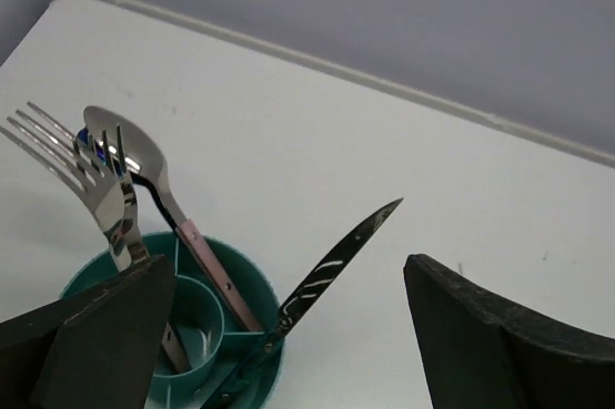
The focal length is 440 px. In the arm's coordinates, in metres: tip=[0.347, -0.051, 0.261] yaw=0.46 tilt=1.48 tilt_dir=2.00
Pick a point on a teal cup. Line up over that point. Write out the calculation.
Teal cup: pixel (263, 380)
Spot straight below the gripper: (230, 373)
Error right in the picture ≈ 0.025 m
Error up in the picture ≈ 0.001 m
Picture right, in the arm's axes = (cos(yaw), sin(yaw)) = (cos(0.46), sin(0.46)) = (0.896, 0.444)
Picture up, in the arm's axes = (-sin(yaw), cos(yaw)) = (-0.444, 0.896)
Move = error right × picture right + error up × picture up = 0.025 × (0.896, 0.444) + 0.001 × (-0.444, 0.896) = (0.022, 0.012) m
Target = tip + move = (0.347, -0.051) + (0.022, 0.012) = (0.369, -0.039) m
Distance to move = √(0.022² + 0.012²) = 0.025 m
Lined up already (within 0.02 m)? 0.025 ≥ 0.02, so no
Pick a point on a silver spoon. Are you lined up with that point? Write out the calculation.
Silver spoon: pixel (130, 147)
Spot straight below the gripper: (230, 373)
Error right in the picture ≈ -0.084 m
Error up in the picture ≈ 0.123 m
Picture right, in the arm's axes = (cos(yaw), sin(yaw)) = (cos(0.46), sin(0.46)) = (0.896, 0.444)
Picture up, in the arm's axes = (-sin(yaw), cos(yaw)) = (-0.444, 0.896)
Move = error right × picture right + error up × picture up = -0.084 × (0.896, 0.444) + 0.123 × (-0.444, 0.896) = (-0.130, 0.073) m
Target = tip + move = (0.347, -0.051) + (-0.130, 0.073) = (0.217, 0.022) m
Distance to move = √((-0.130)² + 0.073²) = 0.149 m
Lined up (within 0.02 m)? 0.149 ≥ 0.02, so no
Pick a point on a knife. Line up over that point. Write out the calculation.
Knife: pixel (341, 258)
Spot straight below the gripper: (230, 373)
Error right in the picture ≈ 0.055 m
Error up in the picture ≈ 0.057 m
Picture right, in the arm's axes = (cos(yaw), sin(yaw)) = (cos(0.46), sin(0.46)) = (0.896, 0.444)
Picture up, in the arm's axes = (-sin(yaw), cos(yaw)) = (-0.444, 0.896)
Move = error right × picture right + error up × picture up = 0.055 × (0.896, 0.444) + 0.057 × (-0.444, 0.896) = (0.024, 0.075) m
Target = tip + move = (0.347, -0.051) + (0.024, 0.075) = (0.371, 0.024) m
Distance to move = √(0.024² + 0.075²) = 0.079 m
Lined up already (within 0.02 m)? 0.079 ≥ 0.02, so no
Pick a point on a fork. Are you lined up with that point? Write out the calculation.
Fork: pixel (102, 192)
Spot straight below the gripper: (230, 373)
Error right in the picture ≈ -0.083 m
Error up in the picture ≈ 0.065 m
Picture right, in the arm's axes = (cos(yaw), sin(yaw)) = (cos(0.46), sin(0.46)) = (0.896, 0.444)
Picture up, in the arm's axes = (-sin(yaw), cos(yaw)) = (-0.444, 0.896)
Move = error right × picture right + error up × picture up = -0.083 × (0.896, 0.444) + 0.065 × (-0.444, 0.896) = (-0.103, 0.021) m
Target = tip + move = (0.347, -0.051) + (-0.103, 0.021) = (0.244, -0.030) m
Distance to move = √((-0.103)² + 0.021²) = 0.105 m
Lined up (within 0.02 m)? 0.105 ≥ 0.02, so no
